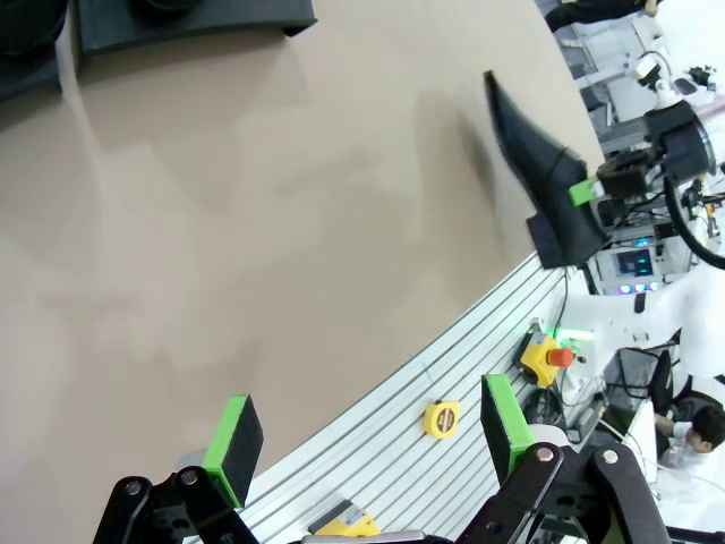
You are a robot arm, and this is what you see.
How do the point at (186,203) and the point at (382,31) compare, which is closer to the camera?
the point at (186,203)
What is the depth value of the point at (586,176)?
462 mm
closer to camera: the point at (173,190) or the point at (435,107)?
the point at (173,190)
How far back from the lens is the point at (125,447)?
274 mm
